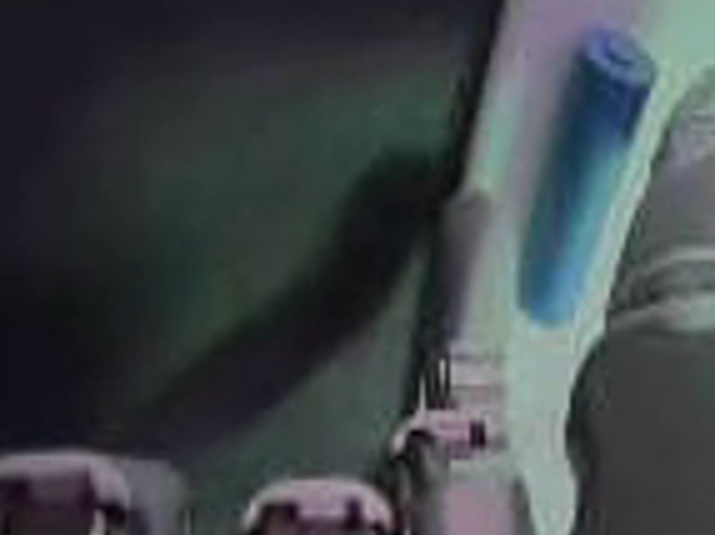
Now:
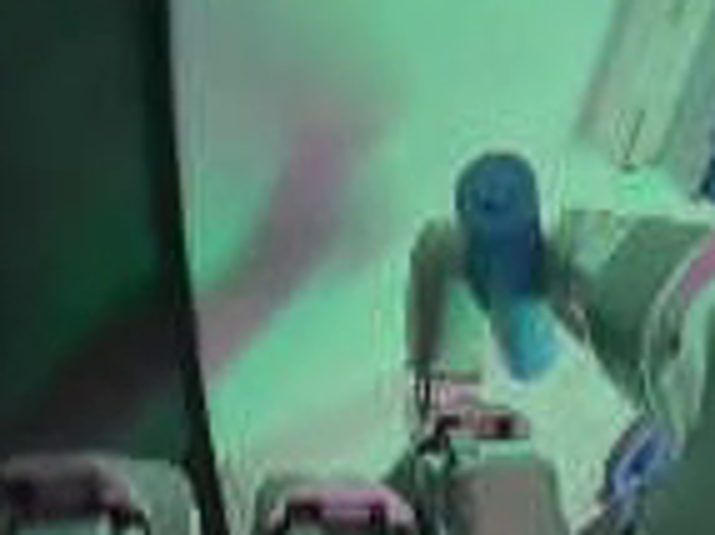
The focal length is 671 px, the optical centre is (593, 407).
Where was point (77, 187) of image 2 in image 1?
[372, 196]
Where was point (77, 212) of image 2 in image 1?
[366, 219]
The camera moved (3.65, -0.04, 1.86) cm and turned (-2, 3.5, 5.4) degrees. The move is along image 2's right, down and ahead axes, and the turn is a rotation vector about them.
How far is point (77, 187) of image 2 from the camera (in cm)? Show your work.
Same point in image 1: (372, 196)
Lens distortion: too large to triangulate
Depth by eye ≈ 8.8 cm
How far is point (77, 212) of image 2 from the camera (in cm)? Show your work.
Same point in image 1: (366, 219)
Lens distortion: too large to triangulate
Depth by eye ≈ 9.0 cm
